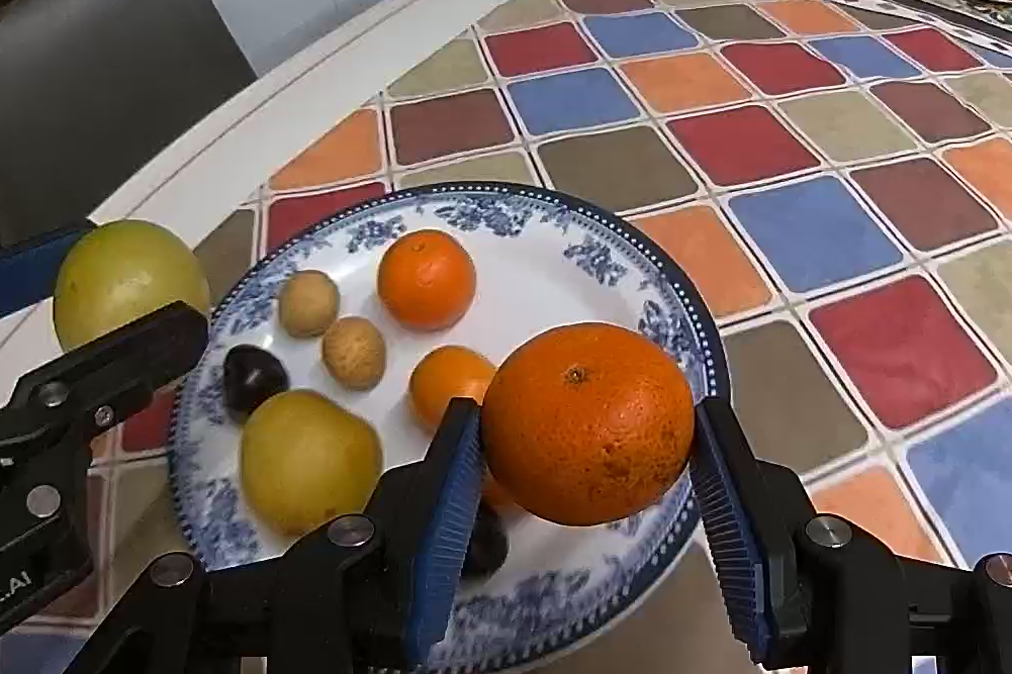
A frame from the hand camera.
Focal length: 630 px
<question>To reach the yellow pear, does the big orange @ (x=587, y=423) need to go left or right, judging by the image?
(a) left (b) right</question>
<answer>(a)</answer>
<question>When the yellow pear is moved over to the big orange @ (x=587, y=423), does it end up farther from the camera or closer to it?
(a) closer (b) farther</question>
<answer>(a)</answer>
<question>Does the big orange @ (x=587, y=423) have a width smaller than 2 centimeters?
(a) Yes (b) No</question>
<answer>(b)</answer>
